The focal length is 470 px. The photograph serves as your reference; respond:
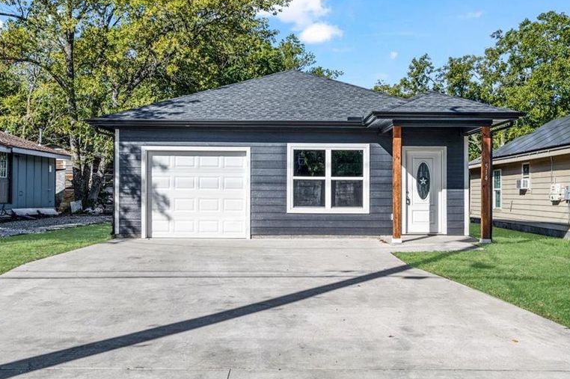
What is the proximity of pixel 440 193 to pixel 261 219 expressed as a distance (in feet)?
14.9

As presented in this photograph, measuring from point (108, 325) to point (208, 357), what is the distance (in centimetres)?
139

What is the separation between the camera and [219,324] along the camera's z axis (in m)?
4.61

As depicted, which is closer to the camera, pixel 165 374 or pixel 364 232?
pixel 165 374

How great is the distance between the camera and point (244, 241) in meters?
11.2

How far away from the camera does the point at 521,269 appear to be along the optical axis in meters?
7.37

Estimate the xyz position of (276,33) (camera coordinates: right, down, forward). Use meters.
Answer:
(-0.51, -9.37, 28.07)

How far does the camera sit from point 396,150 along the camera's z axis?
10.2 meters

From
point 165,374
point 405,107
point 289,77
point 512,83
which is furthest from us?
point 512,83

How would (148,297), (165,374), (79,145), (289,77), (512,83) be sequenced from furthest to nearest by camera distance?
(512,83) > (79,145) > (289,77) > (148,297) > (165,374)

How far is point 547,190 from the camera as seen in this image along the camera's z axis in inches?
550

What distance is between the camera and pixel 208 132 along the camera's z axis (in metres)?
11.6

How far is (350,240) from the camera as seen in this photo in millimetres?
11204

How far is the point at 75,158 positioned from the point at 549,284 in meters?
20.3

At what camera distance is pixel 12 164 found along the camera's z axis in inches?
798

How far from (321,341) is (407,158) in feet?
27.4

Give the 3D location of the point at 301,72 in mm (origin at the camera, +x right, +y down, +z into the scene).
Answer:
(540, -3730, 14957)

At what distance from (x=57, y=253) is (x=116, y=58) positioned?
13546 millimetres

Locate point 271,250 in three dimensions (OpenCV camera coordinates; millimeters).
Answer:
(-269, 1255, 9712)

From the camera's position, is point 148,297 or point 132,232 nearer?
point 148,297

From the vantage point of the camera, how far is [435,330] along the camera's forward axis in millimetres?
4444

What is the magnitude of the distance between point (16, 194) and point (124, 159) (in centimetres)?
1171

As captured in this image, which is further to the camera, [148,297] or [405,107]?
[405,107]
